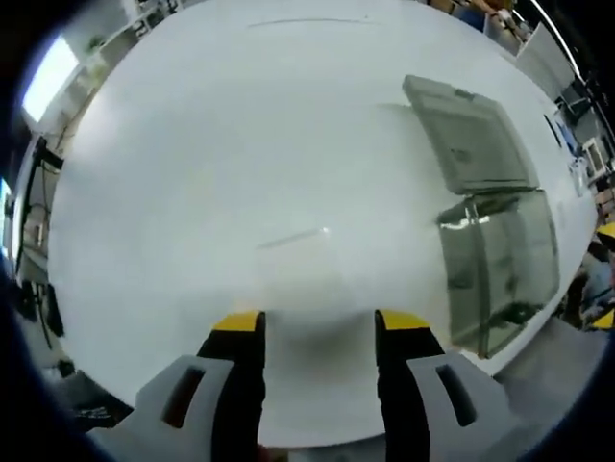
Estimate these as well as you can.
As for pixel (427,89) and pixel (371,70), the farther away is pixel (371,70).
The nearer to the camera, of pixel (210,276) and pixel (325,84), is pixel (210,276).
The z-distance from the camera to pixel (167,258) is 13 cm.
